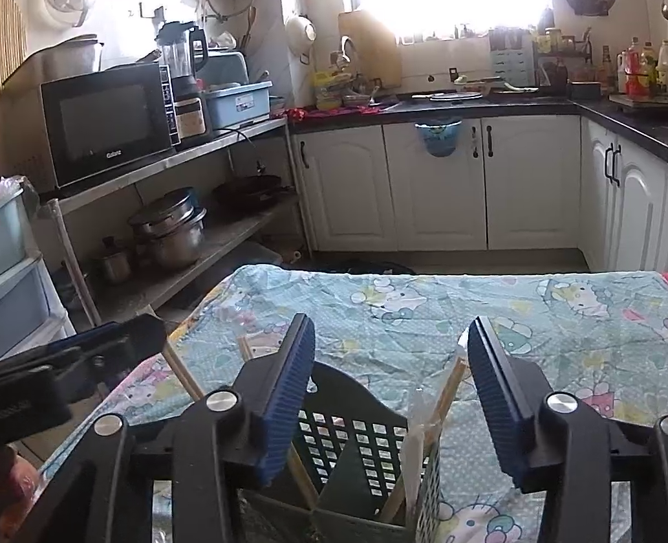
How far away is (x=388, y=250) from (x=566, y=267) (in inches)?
31.96

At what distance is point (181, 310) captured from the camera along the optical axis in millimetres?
1229

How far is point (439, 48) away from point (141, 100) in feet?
5.097

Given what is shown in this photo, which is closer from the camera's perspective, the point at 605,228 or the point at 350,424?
the point at 350,424

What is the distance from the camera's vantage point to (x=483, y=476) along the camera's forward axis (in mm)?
299

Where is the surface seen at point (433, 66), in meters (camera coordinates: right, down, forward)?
(0.504, -1.073, 1.845)

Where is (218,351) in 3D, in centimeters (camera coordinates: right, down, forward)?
(-16.8, 11.7, 55.0)

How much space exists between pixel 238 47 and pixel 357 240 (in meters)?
1.154

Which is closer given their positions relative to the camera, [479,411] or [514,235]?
[479,411]

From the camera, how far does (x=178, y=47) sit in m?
1.115

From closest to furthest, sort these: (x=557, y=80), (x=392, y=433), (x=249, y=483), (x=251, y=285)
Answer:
(x=249, y=483), (x=392, y=433), (x=251, y=285), (x=557, y=80)

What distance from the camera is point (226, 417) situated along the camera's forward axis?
7.7 cm

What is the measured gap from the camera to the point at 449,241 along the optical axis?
171.0 cm

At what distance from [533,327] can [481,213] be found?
123.7 cm

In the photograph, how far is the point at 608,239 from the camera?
1.059 metres

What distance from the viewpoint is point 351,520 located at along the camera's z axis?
0.642 feet

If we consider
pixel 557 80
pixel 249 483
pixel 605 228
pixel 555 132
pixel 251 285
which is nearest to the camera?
pixel 249 483

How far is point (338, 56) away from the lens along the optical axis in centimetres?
165.8

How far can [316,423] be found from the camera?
274mm

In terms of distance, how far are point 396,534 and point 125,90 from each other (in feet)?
3.615

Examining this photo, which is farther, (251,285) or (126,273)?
(126,273)

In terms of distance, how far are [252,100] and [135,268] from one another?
821mm

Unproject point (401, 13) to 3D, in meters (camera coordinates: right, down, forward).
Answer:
(0.330, -1.408, 1.824)
